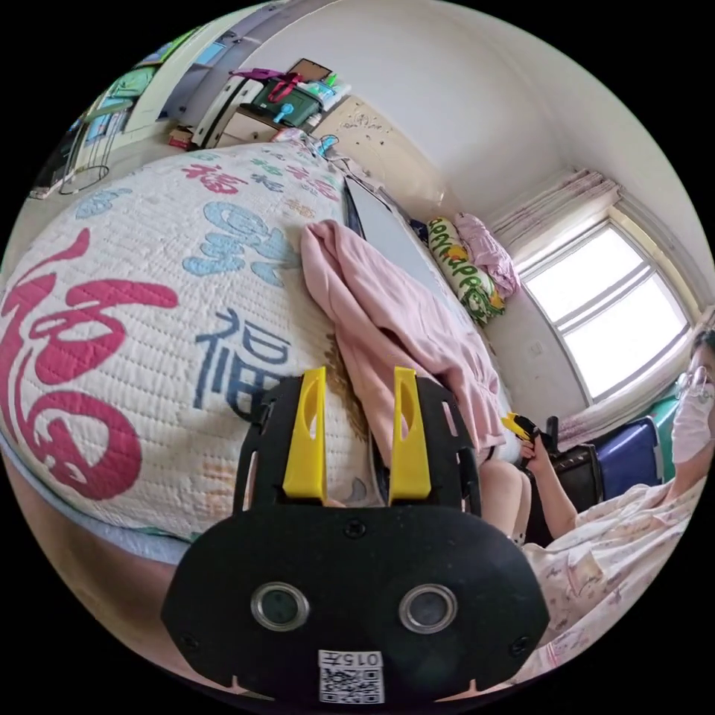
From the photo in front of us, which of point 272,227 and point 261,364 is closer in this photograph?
point 261,364

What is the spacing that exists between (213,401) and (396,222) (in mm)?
2070

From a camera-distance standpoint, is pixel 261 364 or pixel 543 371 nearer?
pixel 261 364

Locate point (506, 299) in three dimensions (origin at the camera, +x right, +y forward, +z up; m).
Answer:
(2.011, 2.410, 0.916)

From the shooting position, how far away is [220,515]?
15.7 centimetres

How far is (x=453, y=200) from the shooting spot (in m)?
2.56

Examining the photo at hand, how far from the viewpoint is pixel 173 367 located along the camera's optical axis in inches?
6.11

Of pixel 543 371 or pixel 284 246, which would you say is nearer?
pixel 284 246

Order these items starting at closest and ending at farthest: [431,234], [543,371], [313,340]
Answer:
1. [313,340]
2. [543,371]
3. [431,234]

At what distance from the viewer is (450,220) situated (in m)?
2.62

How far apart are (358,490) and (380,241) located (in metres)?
0.86

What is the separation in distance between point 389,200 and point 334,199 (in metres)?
2.31

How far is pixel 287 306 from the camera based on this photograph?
31.8 cm

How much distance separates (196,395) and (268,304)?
175 millimetres

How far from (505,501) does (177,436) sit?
85.0 centimetres

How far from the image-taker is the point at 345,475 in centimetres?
25.3

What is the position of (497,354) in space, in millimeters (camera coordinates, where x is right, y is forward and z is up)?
(1787, 2393, 146)

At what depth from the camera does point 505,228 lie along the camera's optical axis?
245.4cm

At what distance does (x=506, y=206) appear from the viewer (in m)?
2.43

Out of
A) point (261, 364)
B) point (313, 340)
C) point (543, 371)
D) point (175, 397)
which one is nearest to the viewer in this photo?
point (175, 397)

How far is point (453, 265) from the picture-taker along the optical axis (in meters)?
2.17

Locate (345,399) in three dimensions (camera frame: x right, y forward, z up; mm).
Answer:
(-22, 306, -50)

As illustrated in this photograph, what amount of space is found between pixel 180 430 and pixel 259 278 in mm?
255
